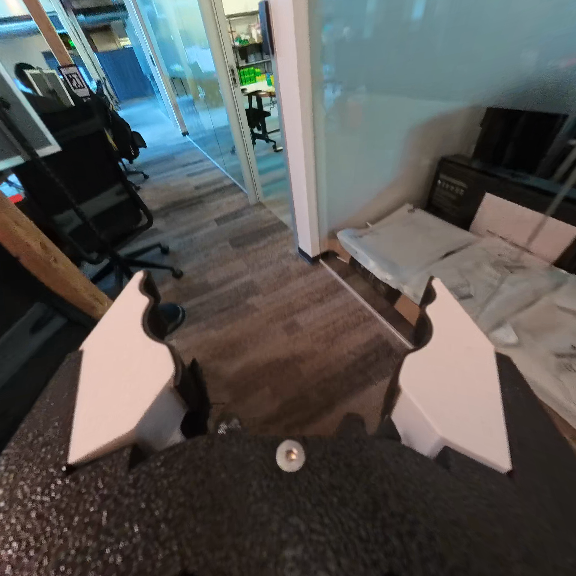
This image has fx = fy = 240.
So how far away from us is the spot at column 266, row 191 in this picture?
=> Looks like 8.5ft.
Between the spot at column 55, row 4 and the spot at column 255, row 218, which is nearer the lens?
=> The spot at column 255, row 218 is the nearer one.
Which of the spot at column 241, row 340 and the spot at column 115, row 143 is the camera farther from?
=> The farther one is the spot at column 115, row 143.
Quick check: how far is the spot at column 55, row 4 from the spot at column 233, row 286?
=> I get 25.7ft.
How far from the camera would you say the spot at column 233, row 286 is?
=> It's roughly 5.3ft from the lens.
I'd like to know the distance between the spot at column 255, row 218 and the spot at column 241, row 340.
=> Looks like 4.2ft.
